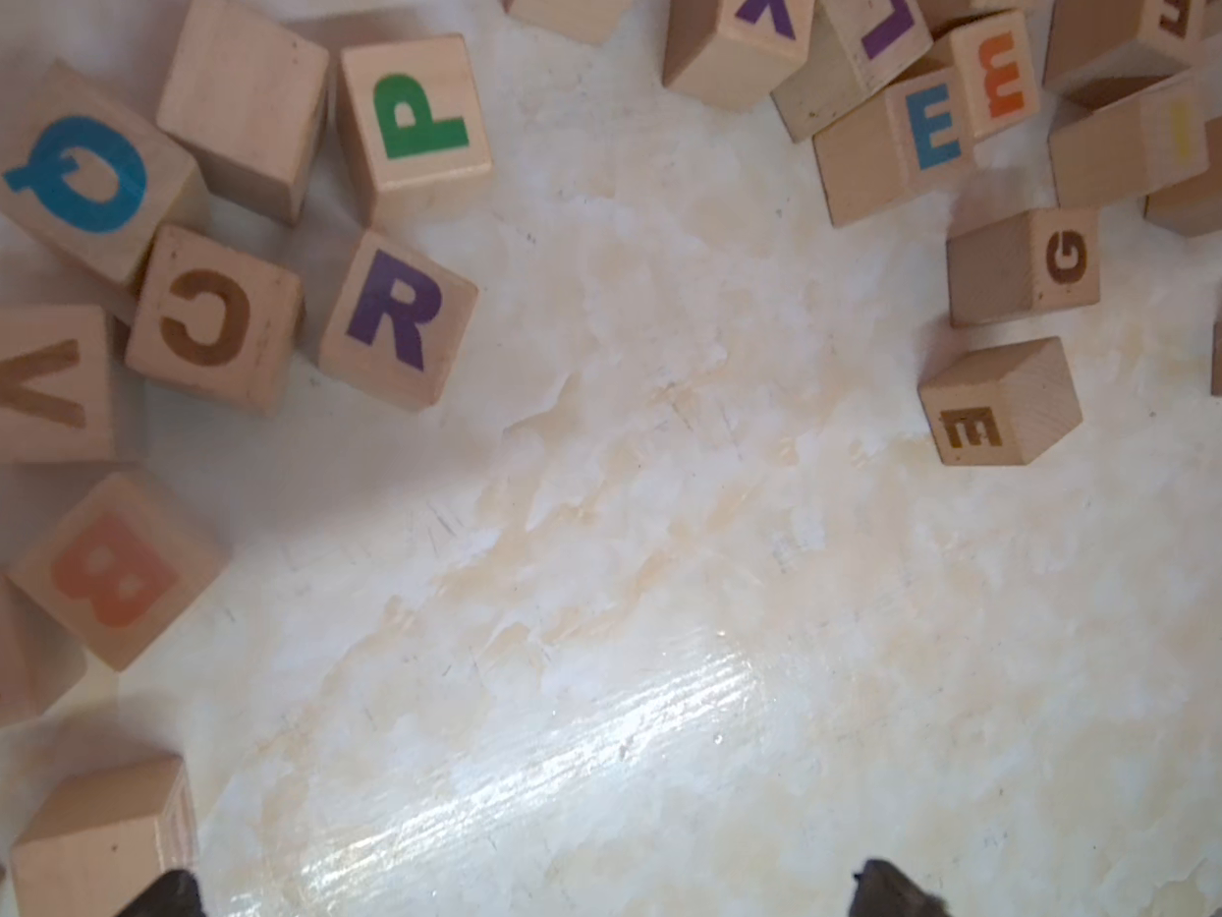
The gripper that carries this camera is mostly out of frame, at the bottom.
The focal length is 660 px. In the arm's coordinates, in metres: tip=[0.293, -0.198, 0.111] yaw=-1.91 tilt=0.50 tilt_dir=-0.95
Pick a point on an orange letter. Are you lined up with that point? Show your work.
Orange letter: at (112, 573)
Spot straight below the gripper: (412, 690)
Error right in the picture ≈ -0.066 m
Error up in the picture ≈ 0.038 m
Picture right, in the arm's axes = (cos(yaw), sin(yaw)) = (cos(-1.91), sin(-1.91)) = (-0.333, -0.943)
Picture up, in the arm's axes = (-sin(yaw), cos(yaw)) = (0.943, -0.333)
Move = error right * picture right + error up * picture up = -0.066 * (-0.333, -0.943) + 0.038 * (0.943, -0.333) = (0.058, 0.050) m
Goal = tip + move = (0.293, -0.198) + (0.058, 0.050) = (0.351, -0.148) m
Distance to move = sqrt(0.058^2 + 0.050^2) = 0.077 m
Lined up (within 0.02 m)? 0.077 >= 0.02, so no
